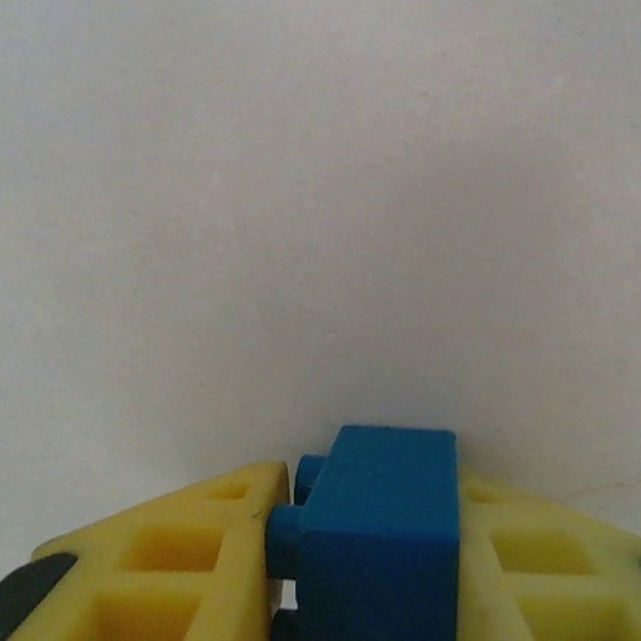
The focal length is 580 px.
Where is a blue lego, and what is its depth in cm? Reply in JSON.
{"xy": [365, 545], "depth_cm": 6.7}
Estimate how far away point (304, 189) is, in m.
0.10
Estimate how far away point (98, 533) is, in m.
0.07
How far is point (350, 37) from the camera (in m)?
0.09
